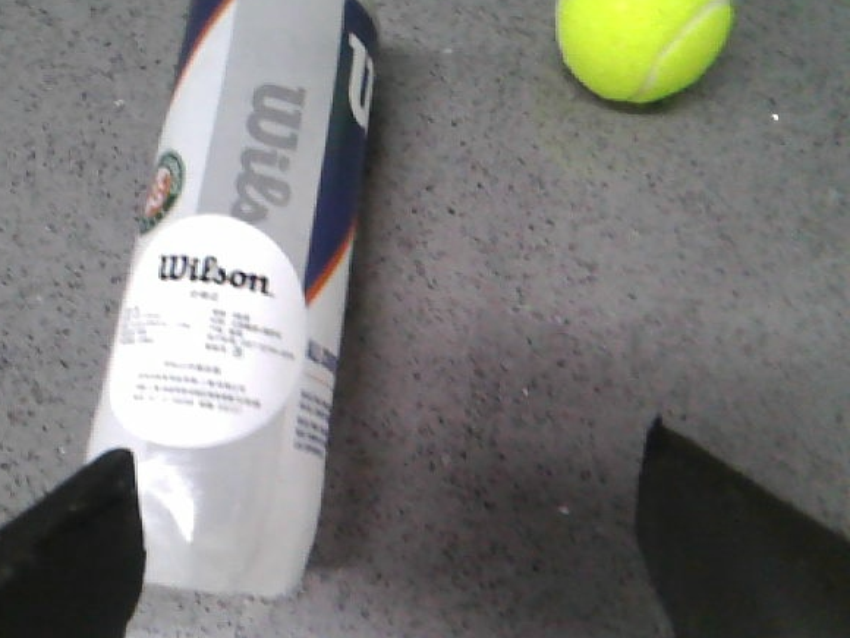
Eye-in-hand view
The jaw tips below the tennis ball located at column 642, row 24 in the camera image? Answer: Yes
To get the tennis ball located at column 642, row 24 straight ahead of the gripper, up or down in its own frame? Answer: Up
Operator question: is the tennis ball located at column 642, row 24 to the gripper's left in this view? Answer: No
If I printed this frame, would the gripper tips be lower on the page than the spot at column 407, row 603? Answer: No
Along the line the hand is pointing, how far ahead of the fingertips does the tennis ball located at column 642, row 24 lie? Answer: 0.195 m
